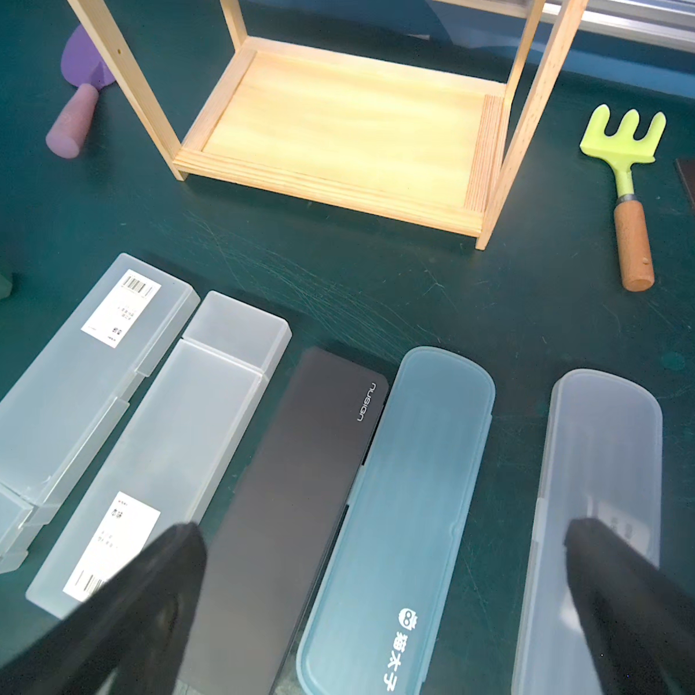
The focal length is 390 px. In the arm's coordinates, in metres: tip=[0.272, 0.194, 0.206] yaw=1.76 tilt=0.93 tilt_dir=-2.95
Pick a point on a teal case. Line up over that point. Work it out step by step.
Teal case: at (366, 645)
Where the gripper would land: (376, 544)
Error right in the picture ≈ -0.006 m
Error up in the picture ≈ -0.051 m
Picture right, in the arm's axes = (cos(yaw), sin(yaw)) = (cos(1.76), sin(1.76)) = (-0.188, 0.982)
Picture up, in the arm's axes = (-sin(yaw), cos(yaw)) = (-0.982, -0.188)
Move = error right × picture right + error up × picture up = -0.006 × (-0.188, 0.982) + (-0.051) × (-0.982, -0.188) = (0.051, 0.004) m
New position = tip + move = (0.272, 0.194) + (0.051, 0.004) = (0.323, 0.198) m
Distance to move = √(0.051² + 0.004²) = 0.051 m
Lined up already (within 0.02 m)? 0.051 ≥ 0.02, so no
